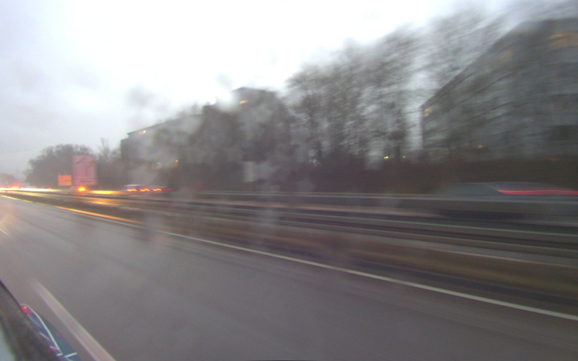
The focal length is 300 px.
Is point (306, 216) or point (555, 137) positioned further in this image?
point (555, 137)

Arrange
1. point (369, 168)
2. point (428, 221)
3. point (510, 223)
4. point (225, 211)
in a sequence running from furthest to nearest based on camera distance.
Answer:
point (369, 168) → point (225, 211) → point (428, 221) → point (510, 223)

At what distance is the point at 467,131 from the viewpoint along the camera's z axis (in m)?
22.3

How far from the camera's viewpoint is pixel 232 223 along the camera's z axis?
10.8 metres

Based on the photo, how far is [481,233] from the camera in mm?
4739

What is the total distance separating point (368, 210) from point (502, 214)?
234 centimetres

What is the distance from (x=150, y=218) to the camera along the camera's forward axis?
1294cm

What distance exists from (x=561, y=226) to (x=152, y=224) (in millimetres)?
11483

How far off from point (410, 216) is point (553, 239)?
90.9 inches

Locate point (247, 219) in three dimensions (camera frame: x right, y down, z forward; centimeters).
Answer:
(-104, 106, 826)

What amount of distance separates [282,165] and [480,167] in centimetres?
1970

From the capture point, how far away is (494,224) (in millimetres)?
5247

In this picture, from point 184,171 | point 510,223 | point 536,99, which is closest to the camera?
point 510,223

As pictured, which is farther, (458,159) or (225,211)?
(458,159)

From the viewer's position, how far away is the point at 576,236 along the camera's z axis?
399 centimetres

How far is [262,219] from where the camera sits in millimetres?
7867

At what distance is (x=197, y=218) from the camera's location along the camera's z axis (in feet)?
39.0

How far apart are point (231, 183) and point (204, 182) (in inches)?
311

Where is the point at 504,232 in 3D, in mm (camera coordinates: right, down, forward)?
(3305, 778, 4523)

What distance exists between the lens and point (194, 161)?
5064 cm

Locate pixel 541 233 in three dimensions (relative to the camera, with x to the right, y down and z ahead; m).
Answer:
(3.62, 0.74, 4.23)

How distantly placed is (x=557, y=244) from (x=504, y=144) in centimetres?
2358

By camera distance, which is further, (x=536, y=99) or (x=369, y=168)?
(x=369, y=168)
